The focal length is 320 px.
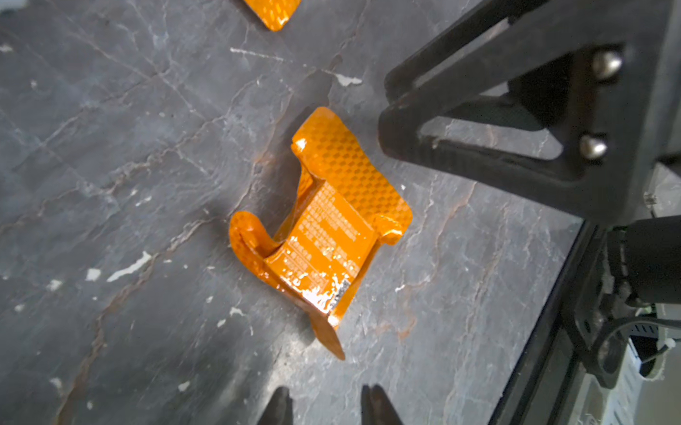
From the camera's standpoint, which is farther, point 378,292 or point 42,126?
point 378,292

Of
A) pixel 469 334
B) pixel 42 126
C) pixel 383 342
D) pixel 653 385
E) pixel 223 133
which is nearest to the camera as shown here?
pixel 42 126

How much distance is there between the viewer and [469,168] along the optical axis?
0.376 feet

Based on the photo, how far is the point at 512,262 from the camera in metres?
0.217

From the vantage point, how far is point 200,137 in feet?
0.402

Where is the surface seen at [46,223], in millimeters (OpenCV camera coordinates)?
(-89, 3, 94)

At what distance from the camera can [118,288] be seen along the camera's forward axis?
101 mm

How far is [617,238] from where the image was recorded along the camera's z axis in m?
0.267

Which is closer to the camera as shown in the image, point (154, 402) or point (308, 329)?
point (154, 402)

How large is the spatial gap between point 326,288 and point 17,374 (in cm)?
9.3

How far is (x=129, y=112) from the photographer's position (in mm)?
111

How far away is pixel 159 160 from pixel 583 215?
0.142 metres

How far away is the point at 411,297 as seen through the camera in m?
0.166

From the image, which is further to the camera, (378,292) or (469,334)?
(469,334)

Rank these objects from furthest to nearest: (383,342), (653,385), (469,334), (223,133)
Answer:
1. (653,385)
2. (469,334)
3. (383,342)
4. (223,133)

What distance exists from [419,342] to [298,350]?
67mm

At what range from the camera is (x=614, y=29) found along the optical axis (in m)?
0.080

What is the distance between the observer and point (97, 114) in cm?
10.5

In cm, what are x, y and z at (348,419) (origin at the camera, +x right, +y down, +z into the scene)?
(0.3, 8.3, 13.7)

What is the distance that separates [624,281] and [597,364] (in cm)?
7.4

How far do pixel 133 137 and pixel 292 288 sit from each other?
0.075m

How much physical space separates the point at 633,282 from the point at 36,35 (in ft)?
1.239

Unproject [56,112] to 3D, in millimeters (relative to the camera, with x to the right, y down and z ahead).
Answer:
(-91, -30, 100)
